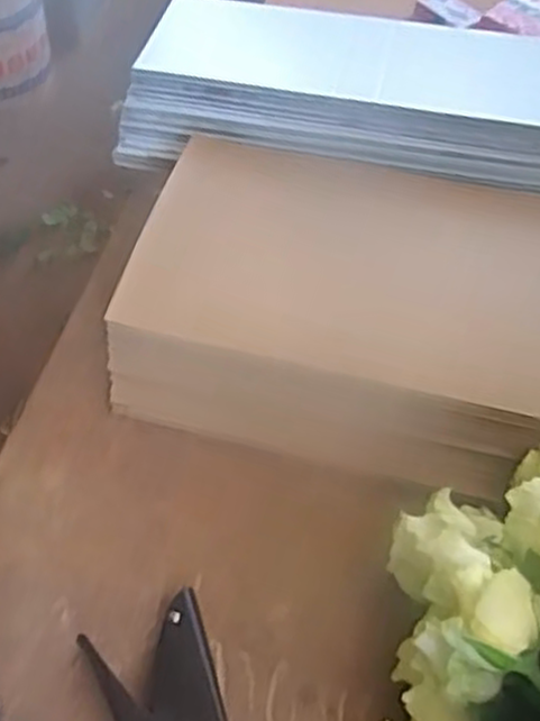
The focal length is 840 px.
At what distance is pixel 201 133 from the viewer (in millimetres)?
729

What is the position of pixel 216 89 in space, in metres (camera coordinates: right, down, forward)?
(-0.047, -0.230, 0.697)

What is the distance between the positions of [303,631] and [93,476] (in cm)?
17.4

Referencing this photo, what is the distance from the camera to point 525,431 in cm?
55.1

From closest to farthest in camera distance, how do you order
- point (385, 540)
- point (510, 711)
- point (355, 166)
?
point (510, 711) → point (385, 540) → point (355, 166)

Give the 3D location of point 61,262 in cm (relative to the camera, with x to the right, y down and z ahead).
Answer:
(-41.3, -19.5, 161.0)

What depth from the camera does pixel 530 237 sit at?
0.625 meters

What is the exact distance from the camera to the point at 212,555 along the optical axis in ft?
1.782

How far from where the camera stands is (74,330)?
631 mm

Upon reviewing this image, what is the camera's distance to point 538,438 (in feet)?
1.808

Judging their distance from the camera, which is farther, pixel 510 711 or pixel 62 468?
pixel 62 468

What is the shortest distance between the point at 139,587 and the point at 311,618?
0.108 metres

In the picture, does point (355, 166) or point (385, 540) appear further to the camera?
point (355, 166)

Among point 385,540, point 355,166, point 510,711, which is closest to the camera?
point 510,711

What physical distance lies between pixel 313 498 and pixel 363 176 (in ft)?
0.866

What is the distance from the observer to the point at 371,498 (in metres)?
0.554

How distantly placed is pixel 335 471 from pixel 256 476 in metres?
0.052

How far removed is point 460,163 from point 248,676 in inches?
17.34

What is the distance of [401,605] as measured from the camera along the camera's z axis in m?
0.527

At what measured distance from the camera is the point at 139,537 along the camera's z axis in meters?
0.551

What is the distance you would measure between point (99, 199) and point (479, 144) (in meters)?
1.186

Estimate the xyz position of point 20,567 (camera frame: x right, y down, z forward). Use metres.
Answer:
(-0.162, 0.133, 0.537)

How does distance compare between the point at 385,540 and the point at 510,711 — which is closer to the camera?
the point at 510,711
